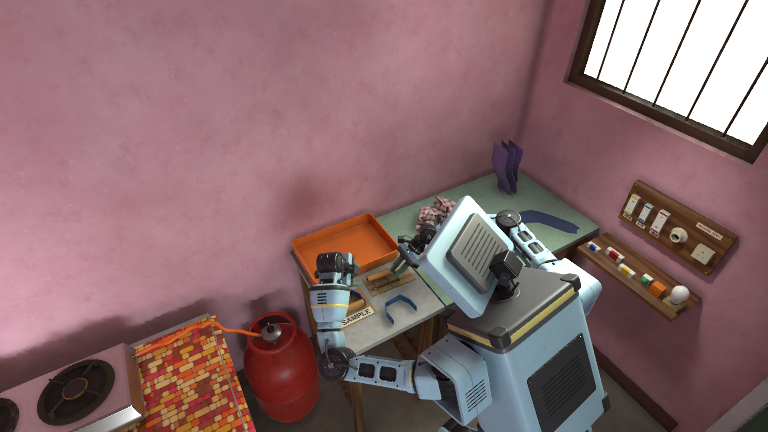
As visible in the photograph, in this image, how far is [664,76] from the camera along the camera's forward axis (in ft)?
5.33

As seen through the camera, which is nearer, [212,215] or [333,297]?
[333,297]

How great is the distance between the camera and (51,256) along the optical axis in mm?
1394

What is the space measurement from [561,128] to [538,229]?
495 mm

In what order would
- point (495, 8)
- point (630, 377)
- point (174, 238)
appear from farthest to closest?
point (630, 377)
point (495, 8)
point (174, 238)

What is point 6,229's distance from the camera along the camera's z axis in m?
1.28

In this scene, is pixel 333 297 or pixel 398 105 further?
pixel 398 105

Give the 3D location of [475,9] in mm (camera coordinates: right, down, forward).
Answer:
(362, -817, 1687)

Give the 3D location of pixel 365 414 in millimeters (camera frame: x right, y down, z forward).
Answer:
(-93, 1002, 2151)

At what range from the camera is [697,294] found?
1718mm

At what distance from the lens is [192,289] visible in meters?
1.77

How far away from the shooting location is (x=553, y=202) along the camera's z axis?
2153 millimetres

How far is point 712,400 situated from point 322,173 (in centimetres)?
191.7

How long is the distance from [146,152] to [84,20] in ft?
1.31

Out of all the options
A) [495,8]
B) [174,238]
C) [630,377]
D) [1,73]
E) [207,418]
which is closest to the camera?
[1,73]

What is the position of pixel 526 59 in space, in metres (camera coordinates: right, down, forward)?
(0.667, -0.732, 1.993)

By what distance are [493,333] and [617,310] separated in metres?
1.37

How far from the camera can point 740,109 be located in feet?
4.65

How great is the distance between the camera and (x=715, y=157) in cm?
149.2

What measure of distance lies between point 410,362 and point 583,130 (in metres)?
1.36

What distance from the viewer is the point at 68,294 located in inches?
59.05

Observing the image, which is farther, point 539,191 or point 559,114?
point 539,191

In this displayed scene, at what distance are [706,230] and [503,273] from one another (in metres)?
0.97
